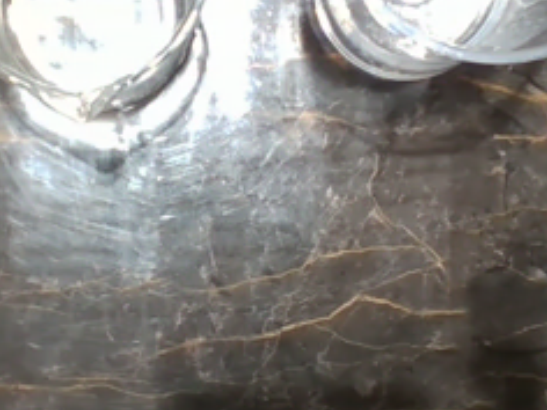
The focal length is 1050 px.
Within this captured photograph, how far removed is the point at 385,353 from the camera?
0.431 meters

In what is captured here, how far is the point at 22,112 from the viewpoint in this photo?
0.416 metres

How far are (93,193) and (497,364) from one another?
177 millimetres

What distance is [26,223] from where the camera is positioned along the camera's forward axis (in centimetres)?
41.6

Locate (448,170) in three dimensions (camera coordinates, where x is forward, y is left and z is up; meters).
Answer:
(0.433, -0.070, 0.014)

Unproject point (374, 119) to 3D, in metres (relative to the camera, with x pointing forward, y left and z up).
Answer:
(0.430, -0.040, 0.035)

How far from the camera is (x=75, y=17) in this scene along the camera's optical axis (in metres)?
0.415

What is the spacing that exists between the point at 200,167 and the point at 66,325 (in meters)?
0.084

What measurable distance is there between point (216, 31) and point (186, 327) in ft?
0.395

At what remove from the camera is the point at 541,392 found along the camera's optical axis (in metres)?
0.437

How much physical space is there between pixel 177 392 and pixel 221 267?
0.177 ft

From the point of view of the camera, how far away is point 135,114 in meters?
0.421

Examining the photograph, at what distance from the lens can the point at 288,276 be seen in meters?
0.427

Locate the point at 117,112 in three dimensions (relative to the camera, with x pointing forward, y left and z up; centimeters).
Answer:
(42.0, 6.3, 3.8)

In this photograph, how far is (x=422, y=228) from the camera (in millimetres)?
432

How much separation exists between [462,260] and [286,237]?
2.82 inches

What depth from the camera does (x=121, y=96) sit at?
416 millimetres

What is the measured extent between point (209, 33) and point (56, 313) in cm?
12.9
